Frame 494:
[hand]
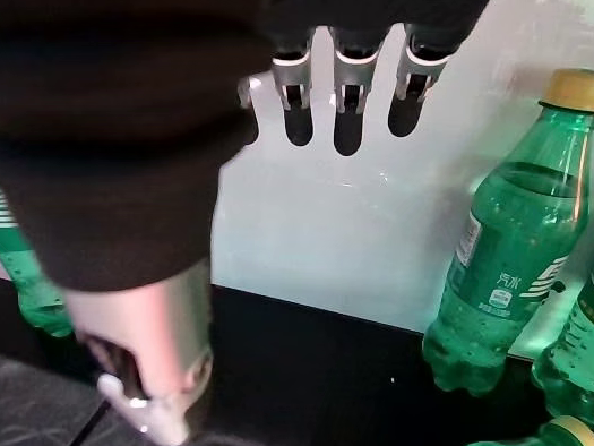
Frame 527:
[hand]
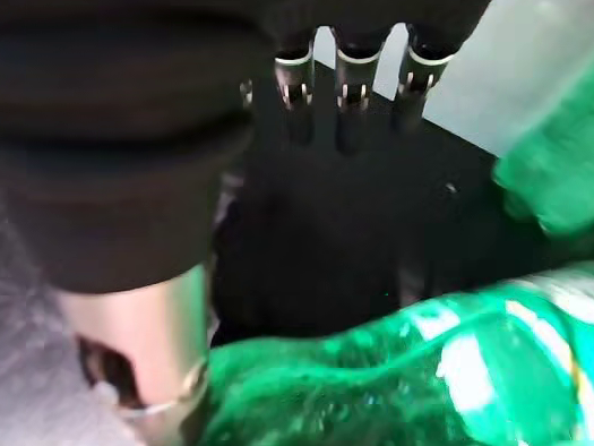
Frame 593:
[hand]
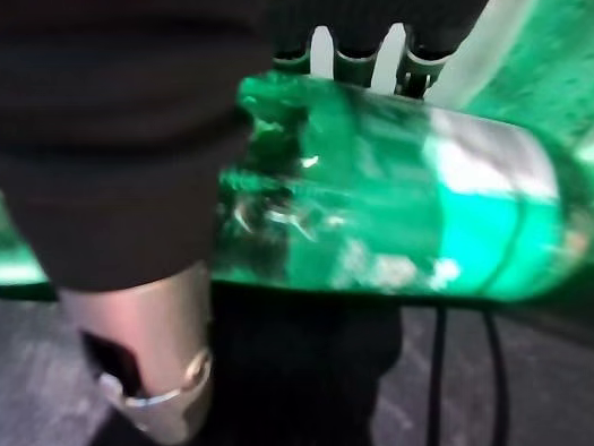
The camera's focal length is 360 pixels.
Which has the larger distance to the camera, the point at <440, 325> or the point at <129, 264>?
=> The point at <440, 325>
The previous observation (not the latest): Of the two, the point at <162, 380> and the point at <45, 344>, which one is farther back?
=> The point at <45, 344>
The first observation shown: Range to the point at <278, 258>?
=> 33.7 cm
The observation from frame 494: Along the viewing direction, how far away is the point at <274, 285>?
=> 35.5 cm
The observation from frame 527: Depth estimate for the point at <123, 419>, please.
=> 7.7 cm
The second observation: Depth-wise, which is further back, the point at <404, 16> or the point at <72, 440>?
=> The point at <72, 440>
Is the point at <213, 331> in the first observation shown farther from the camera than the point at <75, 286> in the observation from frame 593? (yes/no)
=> Yes
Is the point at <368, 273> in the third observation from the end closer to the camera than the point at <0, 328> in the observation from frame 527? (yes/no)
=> No
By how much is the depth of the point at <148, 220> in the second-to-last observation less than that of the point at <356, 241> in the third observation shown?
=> 4.1 cm
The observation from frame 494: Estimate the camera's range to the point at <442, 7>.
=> 6.9 cm
